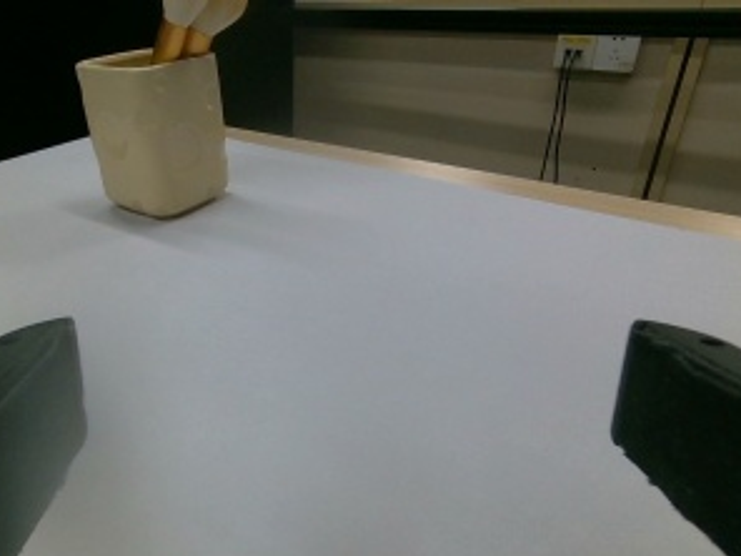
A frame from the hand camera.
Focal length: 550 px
> Is the gripper opening of 0.2 m wide enough to fit around the cup?
A: Yes
B: No
A: Yes
> Would the cup have to shift to the right or to the left to be centred horizontally in the shot?
A: left
B: right
B: right
> For the makeup brush located at column 178, row 26 to reach the location of the cup located at column 151, row 103, what distances along the camera's left/right, up/down and forward/back are needed?
A: 0.018 m left, 0.054 m down, 0.002 m back
B: 0.018 m left, 0.054 m up, 0.002 m back
A: 0.018 m left, 0.054 m down, 0.002 m back
